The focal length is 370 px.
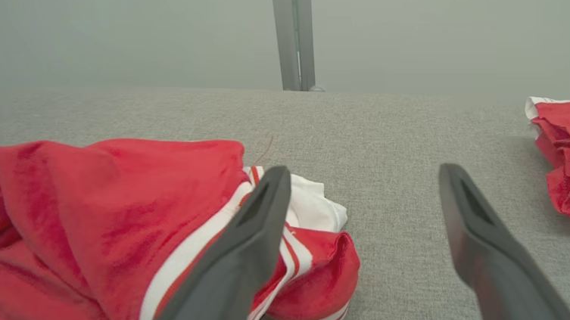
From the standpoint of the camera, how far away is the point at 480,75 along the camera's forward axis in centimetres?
68.2

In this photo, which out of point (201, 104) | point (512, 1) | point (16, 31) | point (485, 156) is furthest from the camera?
point (16, 31)

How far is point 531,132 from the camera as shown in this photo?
344mm

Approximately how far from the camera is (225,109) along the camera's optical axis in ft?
1.40

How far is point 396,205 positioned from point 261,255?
20.1 centimetres

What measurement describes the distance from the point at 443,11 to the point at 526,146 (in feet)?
1.34

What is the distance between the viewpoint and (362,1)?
0.66 meters

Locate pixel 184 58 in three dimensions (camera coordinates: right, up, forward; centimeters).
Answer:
(-20.1, 20.6, 79.2)

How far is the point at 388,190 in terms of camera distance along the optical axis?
0.28 m

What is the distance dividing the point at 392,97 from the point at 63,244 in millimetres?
362

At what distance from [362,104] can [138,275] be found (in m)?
0.32

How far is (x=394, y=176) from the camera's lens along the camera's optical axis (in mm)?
297

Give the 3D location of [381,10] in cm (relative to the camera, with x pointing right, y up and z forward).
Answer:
(17.7, 27.7, 65.9)

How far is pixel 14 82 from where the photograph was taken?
0.91 metres

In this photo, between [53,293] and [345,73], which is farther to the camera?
[345,73]

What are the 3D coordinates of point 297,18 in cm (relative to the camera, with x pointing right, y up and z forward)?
(2.3, 26.9, 70.4)

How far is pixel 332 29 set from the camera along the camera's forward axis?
2.296 ft

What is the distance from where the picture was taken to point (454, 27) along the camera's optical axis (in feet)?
2.11

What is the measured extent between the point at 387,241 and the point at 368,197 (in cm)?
4.5

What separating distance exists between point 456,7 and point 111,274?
67.4cm

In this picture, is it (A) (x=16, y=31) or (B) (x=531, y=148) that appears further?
(A) (x=16, y=31)

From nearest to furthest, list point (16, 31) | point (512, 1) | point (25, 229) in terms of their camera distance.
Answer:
1. point (25, 229)
2. point (512, 1)
3. point (16, 31)

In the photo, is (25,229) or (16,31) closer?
(25,229)
